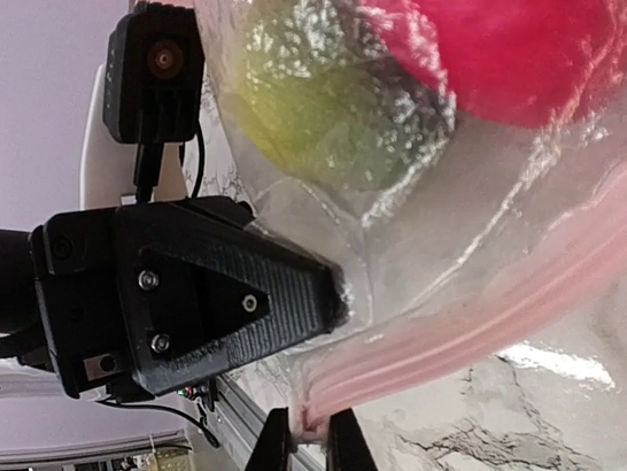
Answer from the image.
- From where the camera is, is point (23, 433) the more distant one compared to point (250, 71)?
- Yes.
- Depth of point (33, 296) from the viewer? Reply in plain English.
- It's 15.5 cm away.
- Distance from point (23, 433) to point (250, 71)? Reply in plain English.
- Estimated: 87.5 cm.
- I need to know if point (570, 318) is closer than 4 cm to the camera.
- No.
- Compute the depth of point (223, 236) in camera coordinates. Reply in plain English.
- About 10.5 cm from the camera.
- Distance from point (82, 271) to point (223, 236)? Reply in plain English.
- Roughly 5.6 cm in a straight line.
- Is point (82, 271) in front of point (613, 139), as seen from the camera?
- No.
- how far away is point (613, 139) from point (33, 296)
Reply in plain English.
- roughly 23.9 cm
